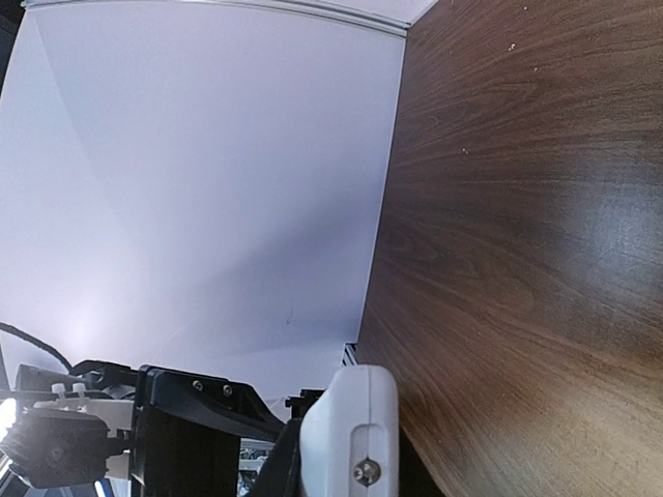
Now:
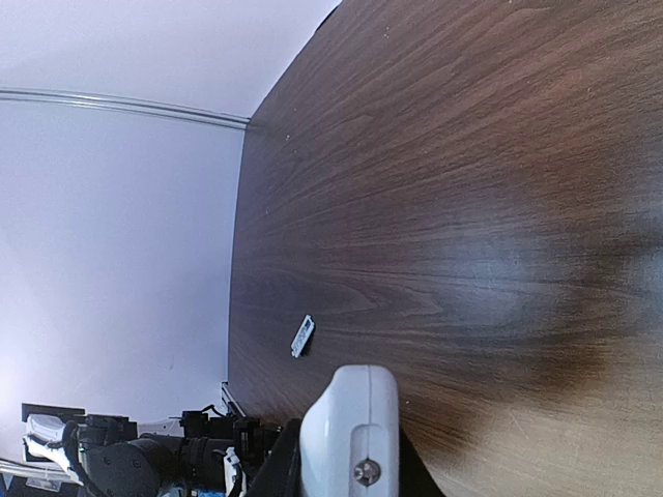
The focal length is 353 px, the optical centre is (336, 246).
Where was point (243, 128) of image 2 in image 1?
[403, 35]
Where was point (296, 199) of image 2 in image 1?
[545, 145]
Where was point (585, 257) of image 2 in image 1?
out of view
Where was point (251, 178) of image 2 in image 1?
[426, 98]
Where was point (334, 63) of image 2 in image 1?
out of view
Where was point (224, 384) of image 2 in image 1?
[349, 346]
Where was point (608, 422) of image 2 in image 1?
out of view
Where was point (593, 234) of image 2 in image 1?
out of view
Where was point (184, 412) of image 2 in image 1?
[304, 391]
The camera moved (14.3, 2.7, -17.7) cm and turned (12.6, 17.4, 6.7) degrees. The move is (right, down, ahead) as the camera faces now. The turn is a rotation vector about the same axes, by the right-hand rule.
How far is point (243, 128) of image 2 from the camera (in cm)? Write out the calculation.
Match in image 1: (403, 35)
Lens distortion: too large to triangulate
Depth by eye ≈ 94.5 cm
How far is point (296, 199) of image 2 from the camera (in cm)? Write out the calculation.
Match in image 1: (545, 145)
Lens distortion: too large to triangulate
Depth by eye ≈ 49.8 cm
